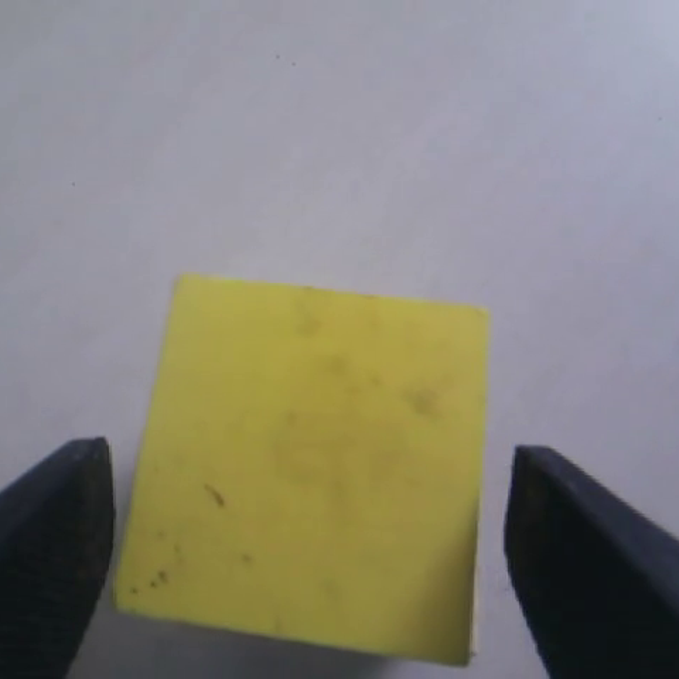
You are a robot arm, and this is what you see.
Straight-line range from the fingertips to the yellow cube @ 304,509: 0.5 cm.
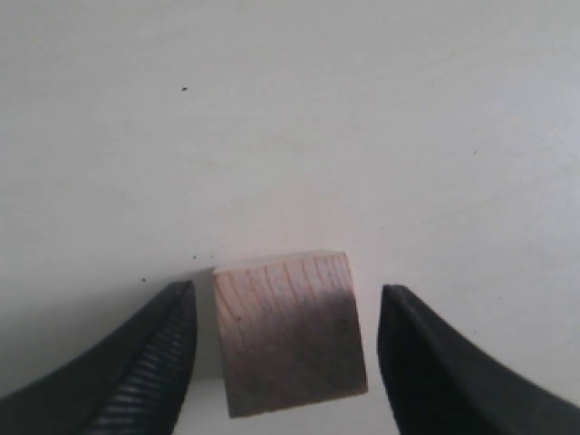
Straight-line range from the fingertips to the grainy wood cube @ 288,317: 1.2 cm.
